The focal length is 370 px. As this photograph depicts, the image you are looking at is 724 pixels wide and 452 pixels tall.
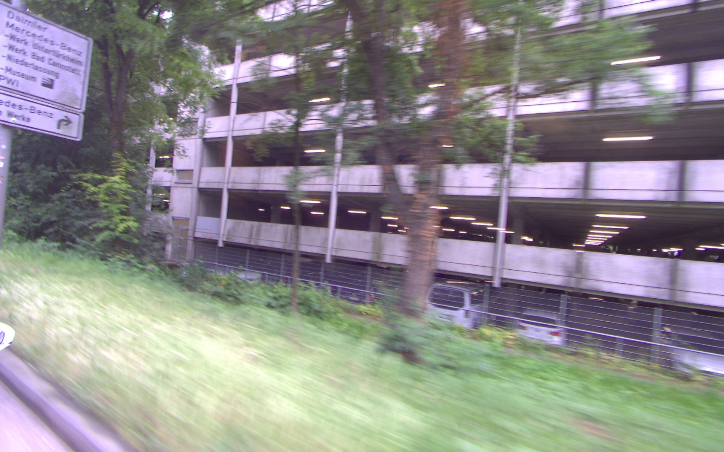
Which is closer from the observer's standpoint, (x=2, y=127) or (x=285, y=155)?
(x=2, y=127)

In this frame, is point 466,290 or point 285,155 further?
point 285,155

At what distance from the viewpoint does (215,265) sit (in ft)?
70.2

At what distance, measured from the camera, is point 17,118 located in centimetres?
890

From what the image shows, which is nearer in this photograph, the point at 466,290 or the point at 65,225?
the point at 65,225

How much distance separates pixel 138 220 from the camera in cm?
1000

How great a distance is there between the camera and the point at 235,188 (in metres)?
20.9

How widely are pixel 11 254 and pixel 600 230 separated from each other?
26.3 m

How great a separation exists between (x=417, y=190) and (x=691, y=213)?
1225 centimetres

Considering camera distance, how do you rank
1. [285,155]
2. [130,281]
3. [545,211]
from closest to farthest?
1. [130,281]
2. [545,211]
3. [285,155]

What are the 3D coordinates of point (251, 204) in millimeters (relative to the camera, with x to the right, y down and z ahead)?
(-7823, -2110, 25984)

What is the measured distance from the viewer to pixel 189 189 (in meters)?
22.5

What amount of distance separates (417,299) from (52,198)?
1024 centimetres

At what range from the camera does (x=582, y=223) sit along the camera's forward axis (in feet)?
64.8

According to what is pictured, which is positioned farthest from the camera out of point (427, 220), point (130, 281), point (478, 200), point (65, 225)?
point (478, 200)

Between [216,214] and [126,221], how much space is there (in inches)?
571

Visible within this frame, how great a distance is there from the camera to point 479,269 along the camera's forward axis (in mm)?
13801

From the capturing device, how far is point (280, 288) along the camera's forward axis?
15832 mm

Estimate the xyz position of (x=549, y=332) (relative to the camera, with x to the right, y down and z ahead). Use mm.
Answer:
(6485, 3218, 12953)

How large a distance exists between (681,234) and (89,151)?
26.6 m

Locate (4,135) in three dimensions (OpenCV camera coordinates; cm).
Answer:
(-1020, -277, 1057)

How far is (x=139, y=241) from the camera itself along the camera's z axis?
9656mm

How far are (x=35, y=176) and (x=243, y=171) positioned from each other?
10758mm
